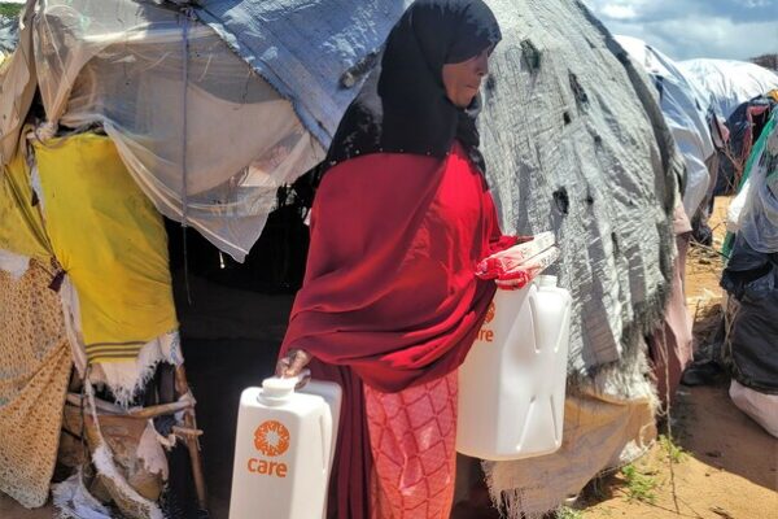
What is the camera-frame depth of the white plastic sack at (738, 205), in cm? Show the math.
Opposite edges: (747, 179), (732, 233)
True span across the line of sight: about 38.7 cm
Apparent span = sqrt((747 - 732)^2 + (233 - 179)^2) = 56 px
Focal length: about 790 px
Depth = focal length * true span / apparent span = 790 * 38.7 / 56 = 545.9 cm
